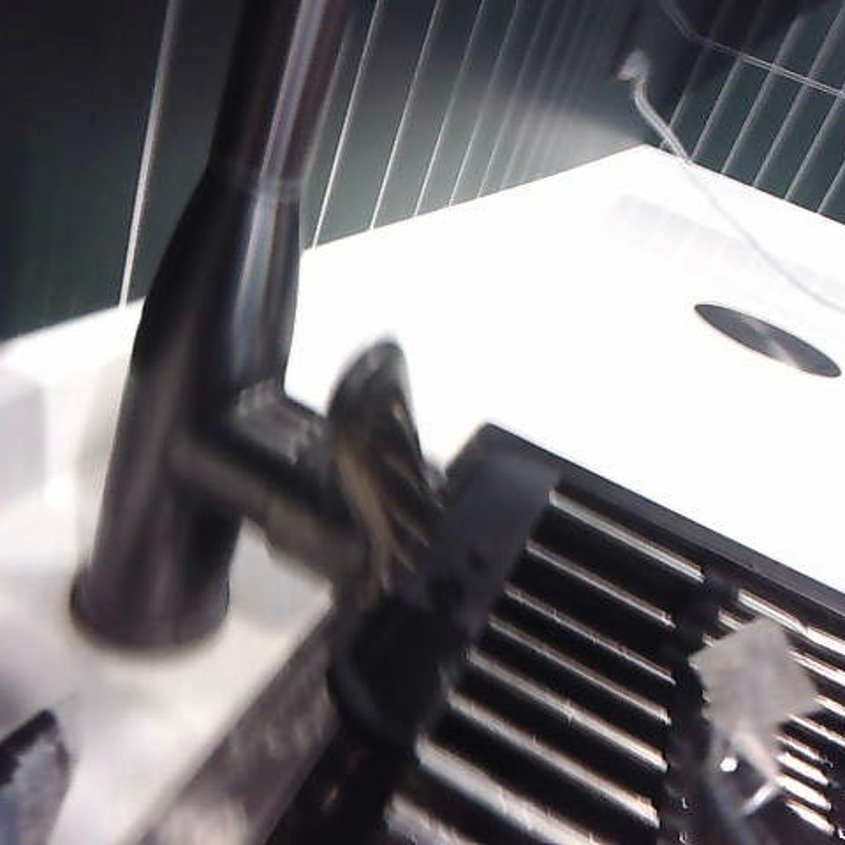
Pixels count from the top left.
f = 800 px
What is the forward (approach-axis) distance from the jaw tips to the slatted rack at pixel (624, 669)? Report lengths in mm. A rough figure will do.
238
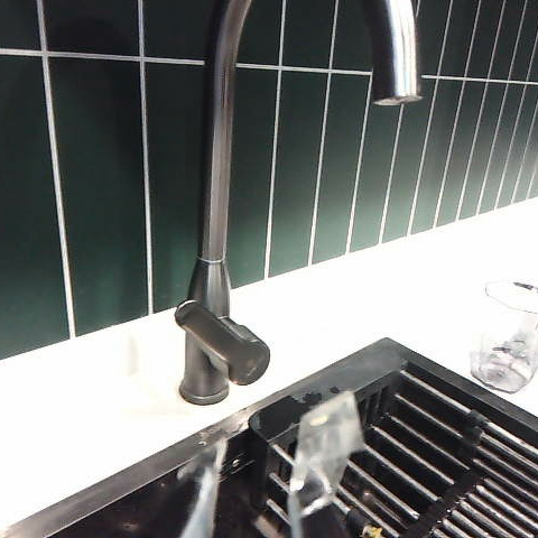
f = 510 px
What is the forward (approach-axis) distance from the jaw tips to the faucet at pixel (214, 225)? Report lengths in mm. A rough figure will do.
321
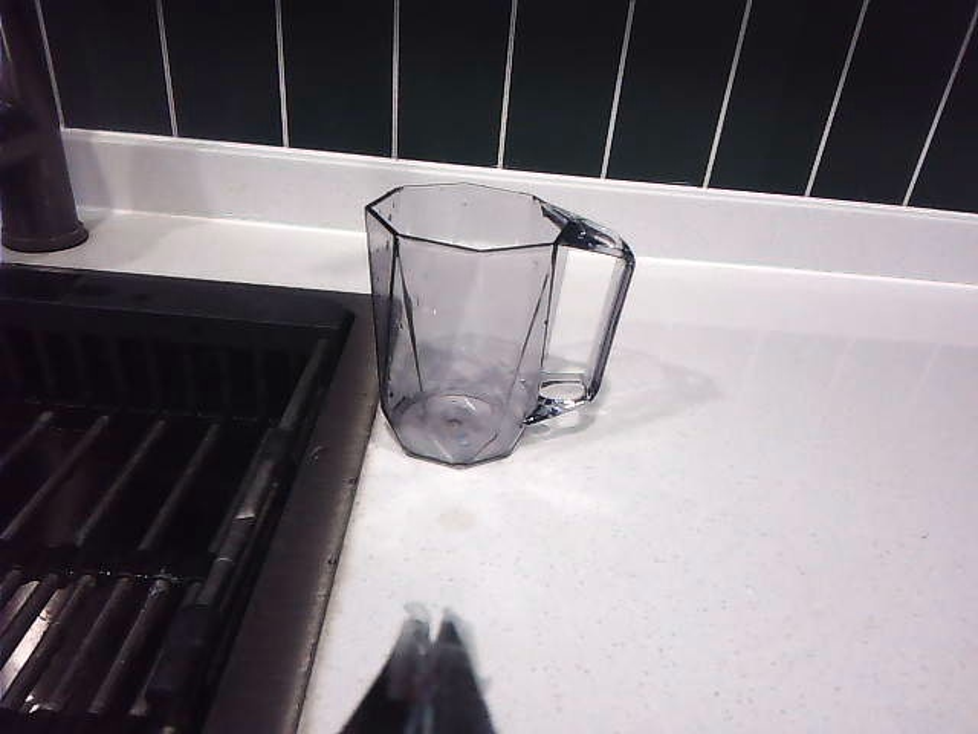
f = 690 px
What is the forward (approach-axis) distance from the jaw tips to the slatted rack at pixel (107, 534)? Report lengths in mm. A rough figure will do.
176
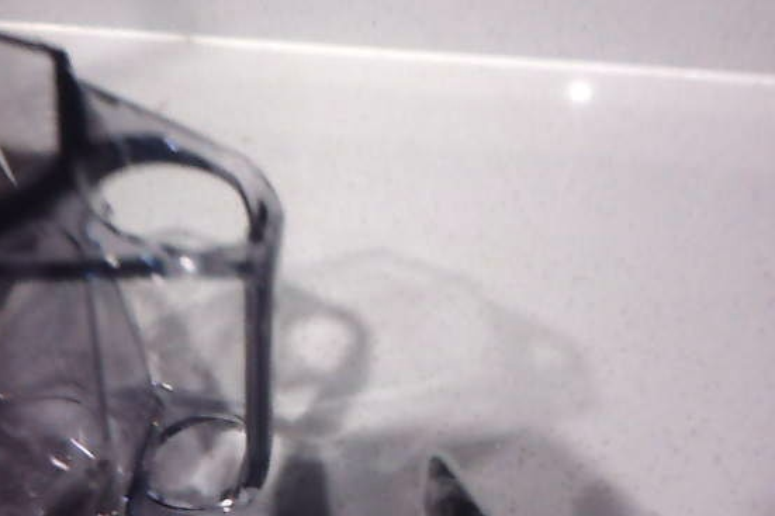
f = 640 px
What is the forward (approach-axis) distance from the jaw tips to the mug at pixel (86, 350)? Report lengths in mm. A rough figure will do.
71
